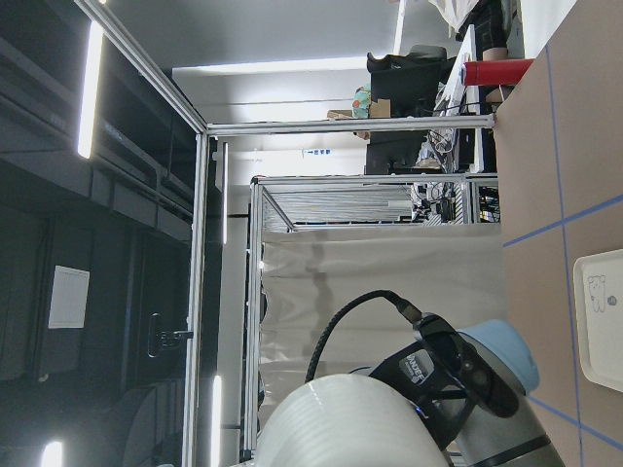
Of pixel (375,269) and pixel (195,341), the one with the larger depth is pixel (375,269).
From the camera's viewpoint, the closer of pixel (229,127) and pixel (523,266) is pixel (523,266).
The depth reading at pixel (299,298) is 2.0 meters.
